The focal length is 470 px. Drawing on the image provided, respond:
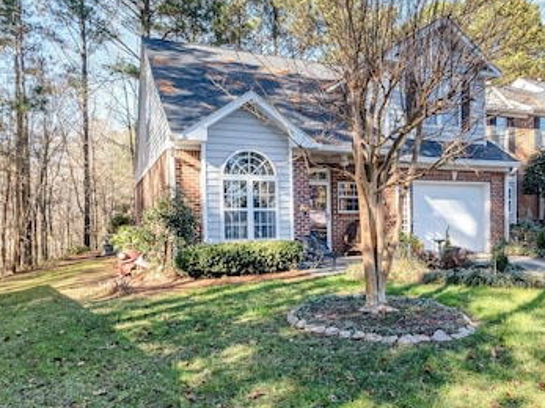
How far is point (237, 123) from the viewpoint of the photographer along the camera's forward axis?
11.4 m

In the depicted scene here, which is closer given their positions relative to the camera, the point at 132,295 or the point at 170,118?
the point at 132,295

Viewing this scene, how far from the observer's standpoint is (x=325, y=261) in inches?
485

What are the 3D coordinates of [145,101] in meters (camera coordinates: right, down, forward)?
(-4.41, -3.65, 16.63)

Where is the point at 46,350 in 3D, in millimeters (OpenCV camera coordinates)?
(-2790, 1792, 6382)

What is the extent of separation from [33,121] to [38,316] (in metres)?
13.6

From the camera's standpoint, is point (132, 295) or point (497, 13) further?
point (132, 295)

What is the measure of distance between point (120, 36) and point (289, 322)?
64.9ft

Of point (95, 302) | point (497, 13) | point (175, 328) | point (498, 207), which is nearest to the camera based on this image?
point (497, 13)

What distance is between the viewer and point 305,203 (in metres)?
12.2

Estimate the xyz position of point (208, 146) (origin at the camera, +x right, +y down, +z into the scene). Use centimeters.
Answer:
(-148, -138, 1117)

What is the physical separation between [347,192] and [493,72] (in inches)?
273

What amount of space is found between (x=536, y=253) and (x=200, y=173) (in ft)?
32.3

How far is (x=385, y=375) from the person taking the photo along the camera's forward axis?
473cm

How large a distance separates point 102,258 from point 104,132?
1070 centimetres

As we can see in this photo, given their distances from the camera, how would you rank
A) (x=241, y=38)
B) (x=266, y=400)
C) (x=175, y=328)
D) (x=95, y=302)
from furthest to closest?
(x=241, y=38) > (x=95, y=302) > (x=175, y=328) > (x=266, y=400)

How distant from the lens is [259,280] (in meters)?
10.1

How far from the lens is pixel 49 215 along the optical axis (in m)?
23.1

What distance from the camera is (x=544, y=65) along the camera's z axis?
29.3m

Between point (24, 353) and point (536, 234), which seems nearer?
point (24, 353)

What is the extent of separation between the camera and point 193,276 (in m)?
10.5

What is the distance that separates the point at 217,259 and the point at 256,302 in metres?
2.55

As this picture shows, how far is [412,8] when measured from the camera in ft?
18.3
